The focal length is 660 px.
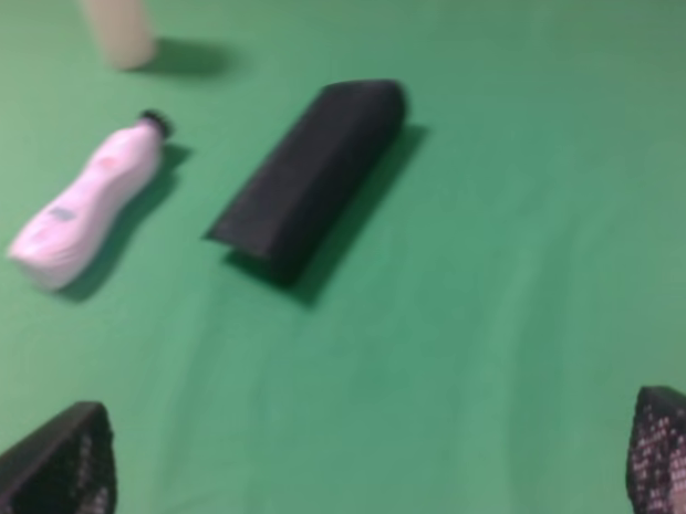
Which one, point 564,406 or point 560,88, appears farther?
point 560,88

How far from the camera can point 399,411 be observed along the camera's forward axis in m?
0.379

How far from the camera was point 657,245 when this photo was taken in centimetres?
44.0

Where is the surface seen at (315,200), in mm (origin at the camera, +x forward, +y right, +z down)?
(432, -18, -37)

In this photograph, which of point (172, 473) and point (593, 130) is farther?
point (593, 130)

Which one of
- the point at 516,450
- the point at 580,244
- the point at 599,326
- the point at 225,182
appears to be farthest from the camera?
the point at 225,182

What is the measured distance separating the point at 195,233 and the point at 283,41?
0.749ft

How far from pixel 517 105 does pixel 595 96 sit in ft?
0.203

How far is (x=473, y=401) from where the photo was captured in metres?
0.380

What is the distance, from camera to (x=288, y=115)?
1.773ft

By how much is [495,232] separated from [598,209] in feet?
0.241

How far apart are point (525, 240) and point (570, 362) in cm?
9.3

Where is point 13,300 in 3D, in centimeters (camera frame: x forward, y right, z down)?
(44.2, -21.6, 2.8)

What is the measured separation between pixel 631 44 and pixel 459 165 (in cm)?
20.4

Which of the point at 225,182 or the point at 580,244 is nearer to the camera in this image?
the point at 580,244

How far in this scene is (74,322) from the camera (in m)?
0.428

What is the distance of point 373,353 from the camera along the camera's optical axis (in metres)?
0.403

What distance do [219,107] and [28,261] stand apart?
0.675 feet

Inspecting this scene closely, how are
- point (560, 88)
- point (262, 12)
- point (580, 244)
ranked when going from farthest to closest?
point (262, 12) > point (560, 88) > point (580, 244)

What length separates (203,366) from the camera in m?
0.403

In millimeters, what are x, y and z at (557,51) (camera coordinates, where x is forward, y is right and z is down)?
(570, 181, -174)

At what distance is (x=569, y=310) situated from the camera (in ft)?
1.358

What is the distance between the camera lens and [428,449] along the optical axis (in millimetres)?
365
